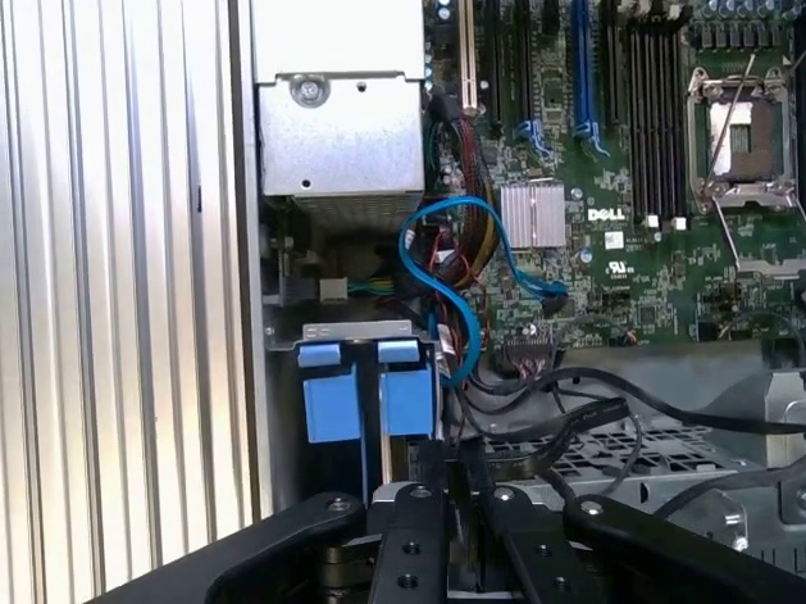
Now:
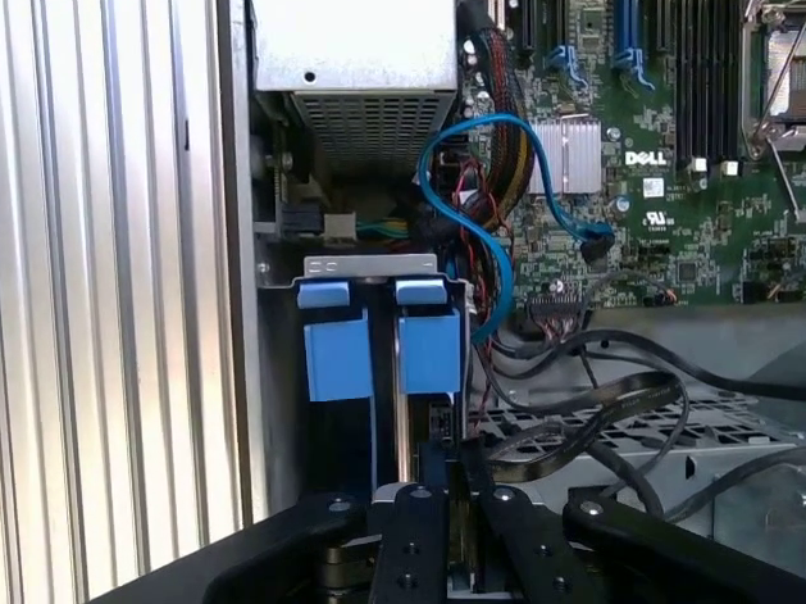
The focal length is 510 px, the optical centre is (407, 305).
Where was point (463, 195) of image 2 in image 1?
[442, 254]
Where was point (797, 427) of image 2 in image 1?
[742, 455]
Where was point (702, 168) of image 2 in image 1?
[655, 224]
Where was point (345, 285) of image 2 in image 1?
[336, 347]
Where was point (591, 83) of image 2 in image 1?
[555, 150]
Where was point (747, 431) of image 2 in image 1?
[698, 459]
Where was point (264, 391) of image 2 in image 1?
[271, 435]
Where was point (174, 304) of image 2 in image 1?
[188, 350]
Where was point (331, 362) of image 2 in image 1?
[325, 410]
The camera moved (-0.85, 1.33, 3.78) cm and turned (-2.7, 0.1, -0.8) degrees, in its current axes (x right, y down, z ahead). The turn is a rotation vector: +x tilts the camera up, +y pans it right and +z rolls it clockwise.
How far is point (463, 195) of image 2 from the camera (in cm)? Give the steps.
Same point in image 1: (442, 254)
Lens distortion: small
With the camera's turn undone = (442, 254) rotated by (2.7, -0.1, 0.8) degrees = (442, 230)
Disparity in y = 230 - 195 = 35 px
Pixels from centre = 230 - 305 = -75 px
Depth = (focal length × move down - pixels from centre × move ahead) / disparity = (510 × 1.33 - (-75) × 3.78) / 35 = (678.3 - (-283.5)) / 35 = 961.8 / 35 = 27.5 cm
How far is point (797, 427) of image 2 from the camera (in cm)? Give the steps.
Same point in image 1: (742, 455)
Lens distortion: small
With the camera's turn undone = (742, 455) rotated by (2.7, -0.1, 0.8) degrees = (735, 434)
Disparity in x = 735 - 797 = -62 px
Pixels from centre = 735 - 407 = 328 px
Depth = (focal length × move right - pixels from centre × move ahead) / disparity = (510 × (-0.85) - 328 × 3.78) / (-62) = (-433.5 - 1239.84) / (-62) = -1673.34 / (-62) = 27.0 cm
